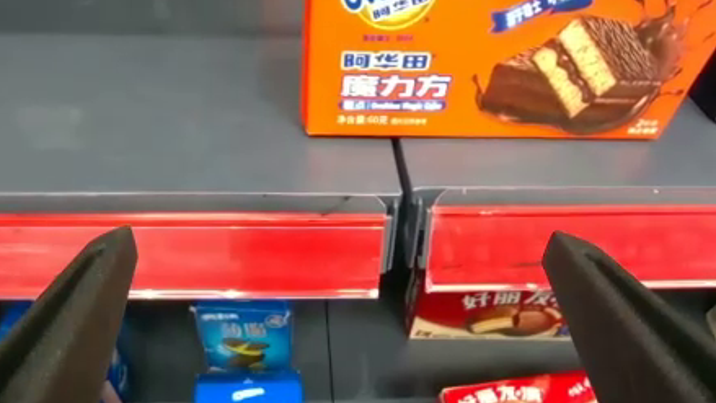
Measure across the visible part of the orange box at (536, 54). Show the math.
Real size ≈ 17.9 cm
Edge pixels: (304, 54), (710, 54)
Size in the image = 710 - 304 = 406 px
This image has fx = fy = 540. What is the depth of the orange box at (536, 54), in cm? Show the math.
Distance from the camera = focal length * real size / size in the image = 540 * 17.9 / 406 = 23.8 cm
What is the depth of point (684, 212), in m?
0.244
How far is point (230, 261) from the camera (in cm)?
24.7
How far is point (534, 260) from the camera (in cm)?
25.2
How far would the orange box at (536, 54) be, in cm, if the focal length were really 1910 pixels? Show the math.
Distance from the camera = focal length * real size / size in the image = 1910 * 17.9 / 406 = 84.2 cm
